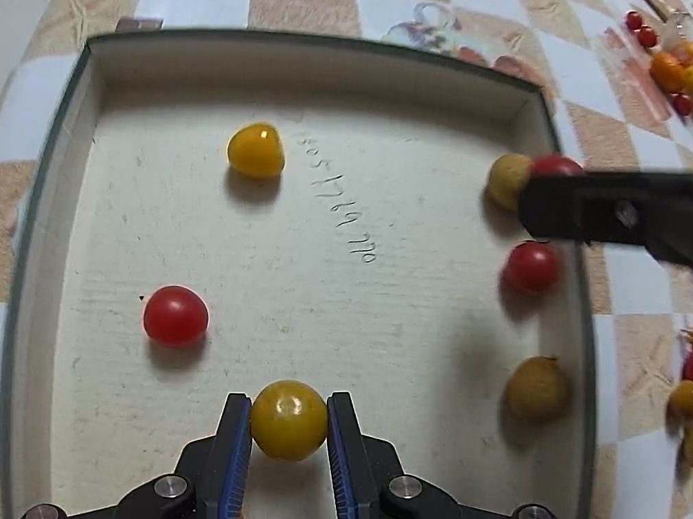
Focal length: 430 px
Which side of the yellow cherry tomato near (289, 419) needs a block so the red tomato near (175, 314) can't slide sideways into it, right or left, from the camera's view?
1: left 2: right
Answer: 1
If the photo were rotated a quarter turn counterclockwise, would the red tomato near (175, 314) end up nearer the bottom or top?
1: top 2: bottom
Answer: 2
